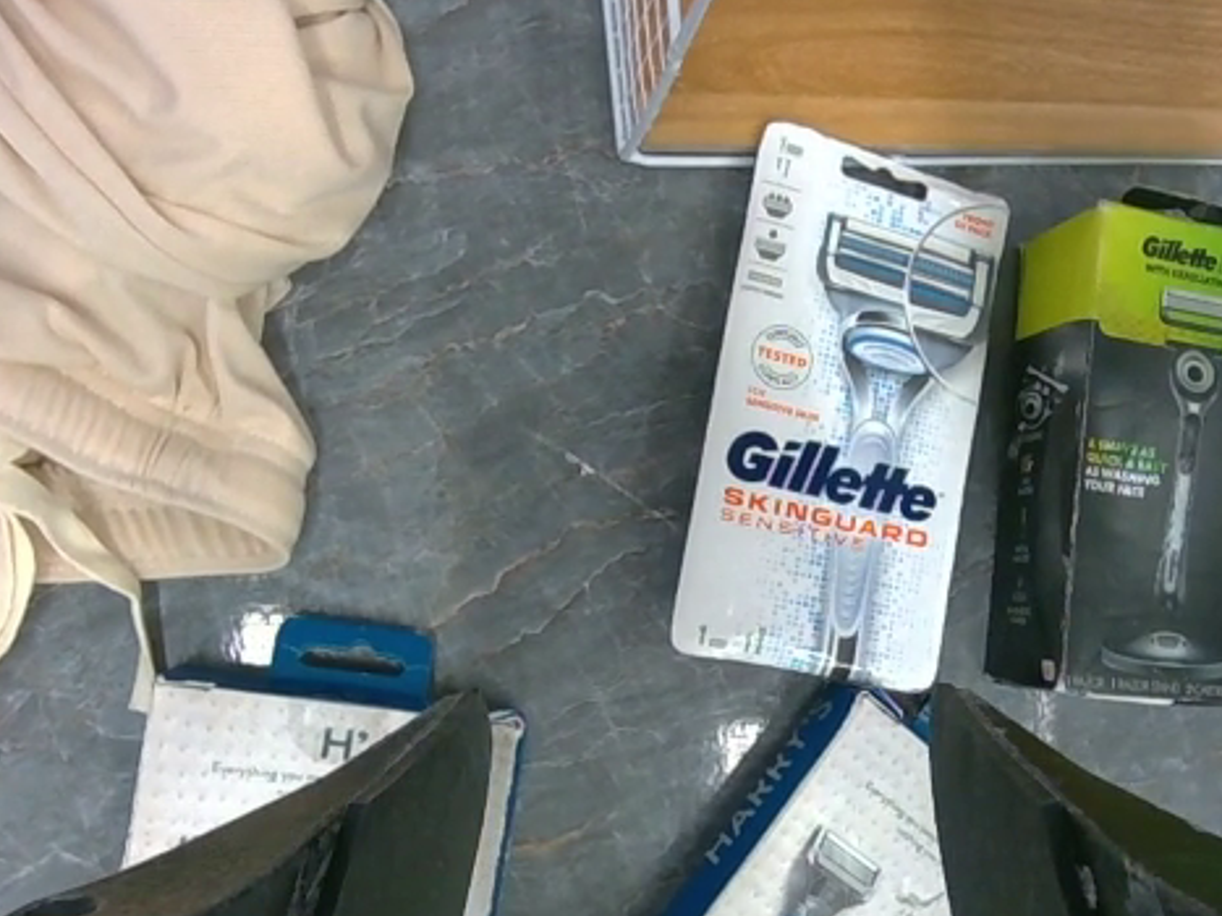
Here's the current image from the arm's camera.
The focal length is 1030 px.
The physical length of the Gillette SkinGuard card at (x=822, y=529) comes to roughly 19 centimetres.
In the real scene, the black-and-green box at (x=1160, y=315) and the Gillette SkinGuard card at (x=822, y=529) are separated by 15 centimetres, point to point.
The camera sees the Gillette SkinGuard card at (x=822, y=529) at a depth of 38 centimetres.
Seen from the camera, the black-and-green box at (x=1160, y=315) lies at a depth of 38 centimetres.
